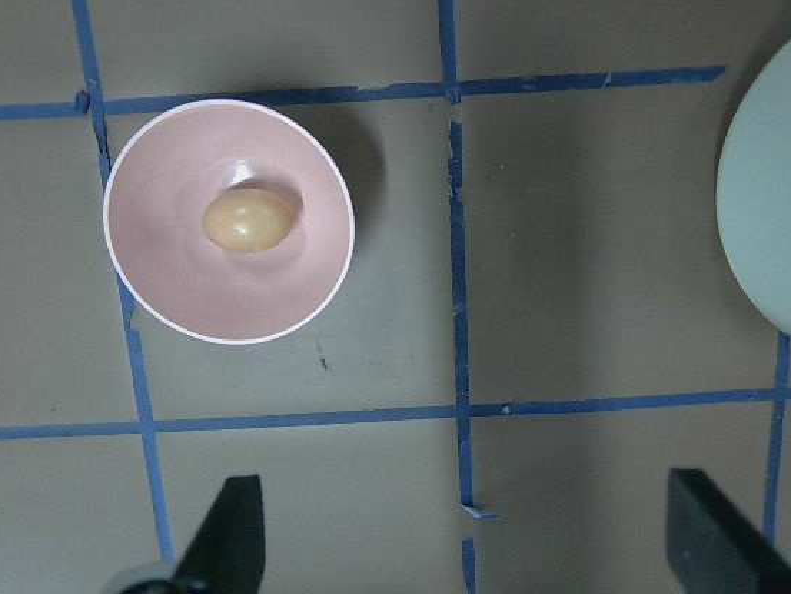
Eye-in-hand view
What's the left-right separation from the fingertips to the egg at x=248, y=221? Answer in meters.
The side offset from the fingertips to the egg at x=248, y=221 works out to 0.115 meters to the left.
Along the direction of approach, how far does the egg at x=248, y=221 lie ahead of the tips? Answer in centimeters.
Projected onto the approach axis, the distance from the fingertips to the egg at x=248, y=221 comes to 26.9 centimeters.
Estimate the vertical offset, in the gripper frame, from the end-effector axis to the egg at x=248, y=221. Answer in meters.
The up/down move of the end effector in its own frame that lines it up with the egg at x=248, y=221 is 0.050 meters up.
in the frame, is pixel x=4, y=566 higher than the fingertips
No.
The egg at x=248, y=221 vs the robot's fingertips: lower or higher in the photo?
In the photo, the egg at x=248, y=221 appears higher than the robot's fingertips.
